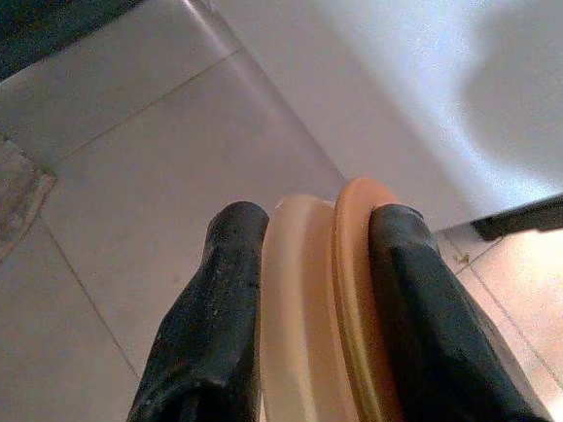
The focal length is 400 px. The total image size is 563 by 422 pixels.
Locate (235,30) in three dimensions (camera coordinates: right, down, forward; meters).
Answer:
(-0.091, -0.358, 0.786)

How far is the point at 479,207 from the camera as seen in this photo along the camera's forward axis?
1.254 feet

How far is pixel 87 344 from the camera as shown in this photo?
68.6 cm

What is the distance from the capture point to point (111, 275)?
0.705 m

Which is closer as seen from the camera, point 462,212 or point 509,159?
point 509,159

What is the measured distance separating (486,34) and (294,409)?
0.257 m

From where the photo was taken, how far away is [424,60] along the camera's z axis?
1.026 ft

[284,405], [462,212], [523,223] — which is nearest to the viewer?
[284,405]

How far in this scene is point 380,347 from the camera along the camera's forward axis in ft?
0.226

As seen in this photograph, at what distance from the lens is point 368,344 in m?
0.068

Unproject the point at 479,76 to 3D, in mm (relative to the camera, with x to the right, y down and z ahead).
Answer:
(136, -92, 269)

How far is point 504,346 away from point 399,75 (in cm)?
33.8

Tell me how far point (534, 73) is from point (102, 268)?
0.692m

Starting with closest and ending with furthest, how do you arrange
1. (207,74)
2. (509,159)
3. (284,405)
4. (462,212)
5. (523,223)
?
1. (284,405)
2. (509,159)
3. (462,212)
4. (523,223)
5. (207,74)

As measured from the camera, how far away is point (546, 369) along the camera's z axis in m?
0.684

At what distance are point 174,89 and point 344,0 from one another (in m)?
0.488

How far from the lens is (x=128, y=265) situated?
27.90 inches

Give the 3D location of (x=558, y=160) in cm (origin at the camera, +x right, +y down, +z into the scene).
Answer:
(18.0, -3.3, 25.5)

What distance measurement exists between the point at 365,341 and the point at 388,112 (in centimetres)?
39.1

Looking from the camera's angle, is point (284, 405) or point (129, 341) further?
point (129, 341)

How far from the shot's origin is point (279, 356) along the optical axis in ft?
0.221

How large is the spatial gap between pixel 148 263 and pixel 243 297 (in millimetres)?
685

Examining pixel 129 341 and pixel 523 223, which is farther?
pixel 129 341
